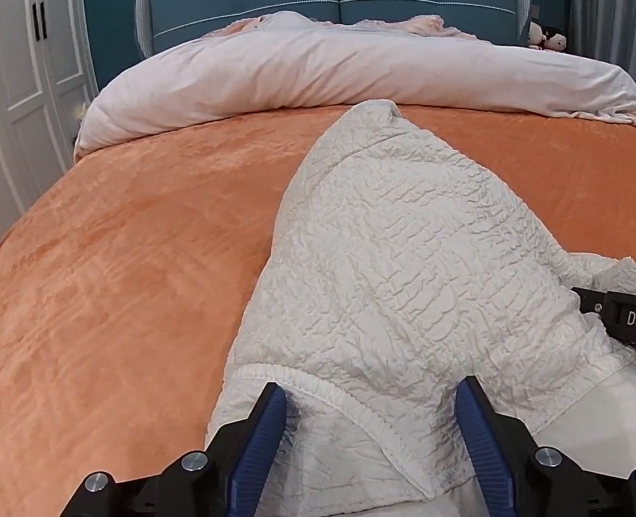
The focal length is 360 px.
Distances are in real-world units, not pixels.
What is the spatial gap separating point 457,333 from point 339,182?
3.87 inches

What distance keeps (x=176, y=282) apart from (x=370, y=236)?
0.224 meters

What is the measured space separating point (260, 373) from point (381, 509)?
65 millimetres

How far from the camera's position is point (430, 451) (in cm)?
10.5

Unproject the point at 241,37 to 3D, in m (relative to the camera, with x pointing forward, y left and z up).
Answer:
(0.752, 0.207, 0.545)

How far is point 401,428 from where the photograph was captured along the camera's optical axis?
4.36 inches

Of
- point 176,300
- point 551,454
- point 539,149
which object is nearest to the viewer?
point 551,454

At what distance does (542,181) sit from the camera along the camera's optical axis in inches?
15.71

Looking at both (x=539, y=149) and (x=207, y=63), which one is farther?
(x=207, y=63)

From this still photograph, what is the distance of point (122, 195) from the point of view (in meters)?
0.512

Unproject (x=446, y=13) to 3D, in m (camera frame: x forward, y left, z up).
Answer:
(1.256, -0.510, 1.127)

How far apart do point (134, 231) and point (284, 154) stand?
0.244 meters

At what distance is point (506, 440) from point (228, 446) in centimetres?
6.9

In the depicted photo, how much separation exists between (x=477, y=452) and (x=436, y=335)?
0.053 meters

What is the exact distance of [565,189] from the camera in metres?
0.381

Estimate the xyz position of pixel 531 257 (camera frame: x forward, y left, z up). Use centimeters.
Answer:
(14.6, -9.8, 0.3)

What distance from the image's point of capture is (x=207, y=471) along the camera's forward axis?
2.65 inches

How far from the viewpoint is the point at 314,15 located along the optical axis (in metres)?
1.324

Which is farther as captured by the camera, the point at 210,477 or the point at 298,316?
the point at 298,316

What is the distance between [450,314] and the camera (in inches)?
5.10

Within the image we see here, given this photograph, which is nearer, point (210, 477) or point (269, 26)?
point (210, 477)

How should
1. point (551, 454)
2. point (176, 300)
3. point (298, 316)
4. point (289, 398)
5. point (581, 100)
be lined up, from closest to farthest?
point (551, 454) < point (289, 398) < point (298, 316) < point (176, 300) < point (581, 100)

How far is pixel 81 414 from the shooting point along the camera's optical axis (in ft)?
0.684
